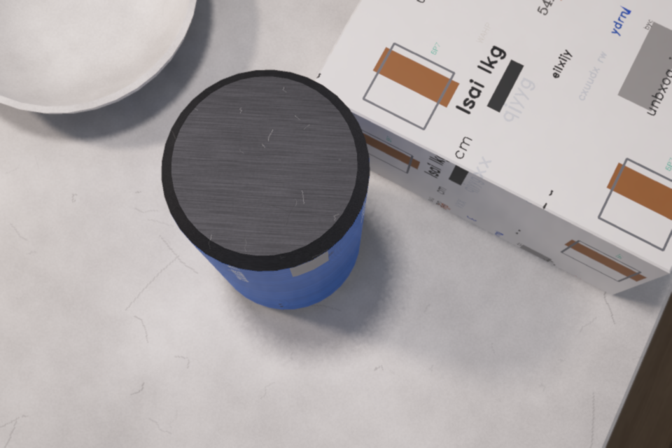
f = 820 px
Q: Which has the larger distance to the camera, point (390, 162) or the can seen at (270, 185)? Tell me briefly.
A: Point (390, 162) is further away.
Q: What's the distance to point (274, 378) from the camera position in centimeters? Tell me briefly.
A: Somewhere near 36.1 cm.
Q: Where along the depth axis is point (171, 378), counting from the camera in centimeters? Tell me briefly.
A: 36.1 cm, roughly.
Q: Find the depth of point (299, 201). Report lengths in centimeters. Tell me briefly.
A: Approximately 25.2 cm.
